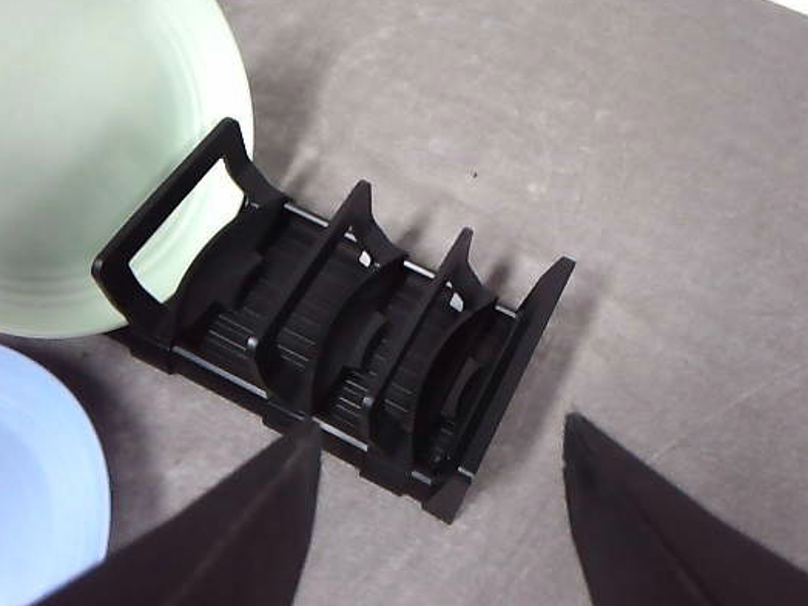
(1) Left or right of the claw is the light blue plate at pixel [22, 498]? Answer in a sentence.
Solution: For the light blue plate at pixel [22, 498], it's left.
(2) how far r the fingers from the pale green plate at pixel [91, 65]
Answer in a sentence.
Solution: It measures 301 millimetres.
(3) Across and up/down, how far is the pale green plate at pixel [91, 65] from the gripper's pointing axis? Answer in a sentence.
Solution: Aligning the claw with the pale green plate at pixel [91, 65] in the gripper frame takes 168 millimetres left and 43 millimetres up.
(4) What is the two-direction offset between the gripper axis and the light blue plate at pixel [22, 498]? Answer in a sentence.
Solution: To line the gripper up with the light blue plate at pixel [22, 498] in its own frame, it should move 187 millimetres left and 135 millimetres down.
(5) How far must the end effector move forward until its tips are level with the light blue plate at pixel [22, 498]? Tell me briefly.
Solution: 150 millimetres along the approach axis.
